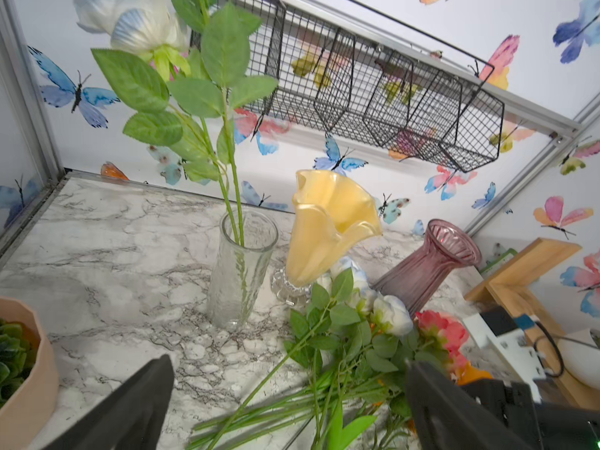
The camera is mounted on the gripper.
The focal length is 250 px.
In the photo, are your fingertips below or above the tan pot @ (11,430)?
above

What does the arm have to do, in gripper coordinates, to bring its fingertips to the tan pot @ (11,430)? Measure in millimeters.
250 mm left; 165 mm down; 64 mm forward

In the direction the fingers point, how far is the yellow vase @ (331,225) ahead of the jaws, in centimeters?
23.7 cm

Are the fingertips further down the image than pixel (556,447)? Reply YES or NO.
NO

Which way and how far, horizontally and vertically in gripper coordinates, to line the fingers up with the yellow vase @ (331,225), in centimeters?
5.7 cm right; 5.9 cm down

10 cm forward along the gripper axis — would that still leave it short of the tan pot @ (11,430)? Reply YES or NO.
NO

